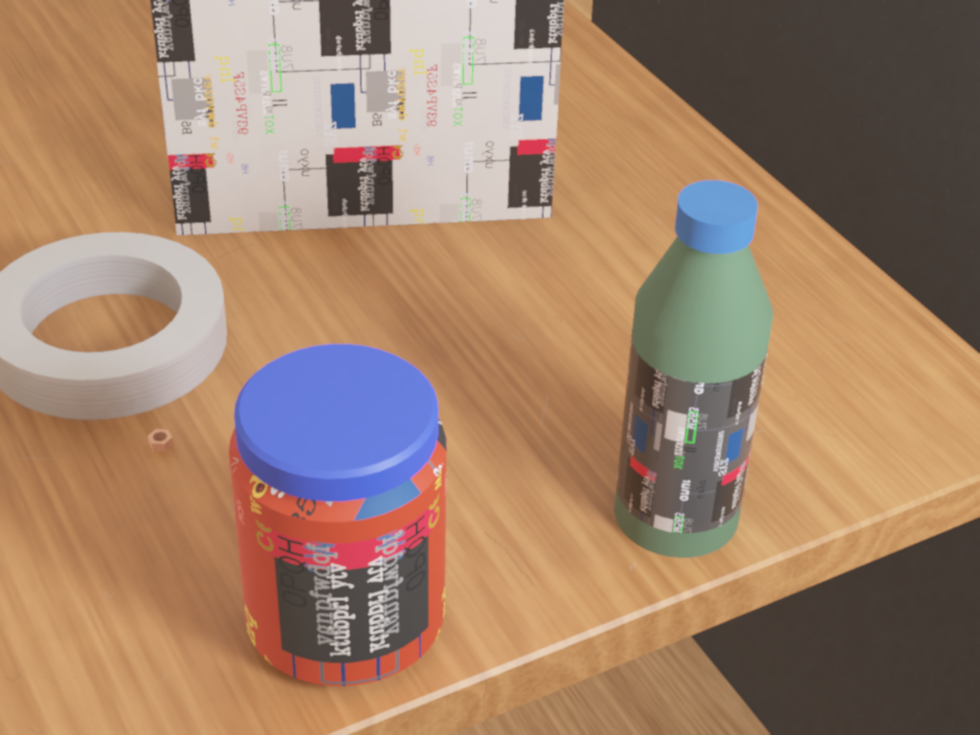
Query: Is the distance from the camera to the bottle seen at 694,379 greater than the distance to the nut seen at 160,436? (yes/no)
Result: No
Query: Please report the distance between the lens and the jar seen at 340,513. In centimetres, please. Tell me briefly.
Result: It's 60 centimeters away.
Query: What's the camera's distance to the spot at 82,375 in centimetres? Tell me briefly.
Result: 77 centimeters.
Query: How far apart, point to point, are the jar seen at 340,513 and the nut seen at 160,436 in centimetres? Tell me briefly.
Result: Roughly 20 centimeters.
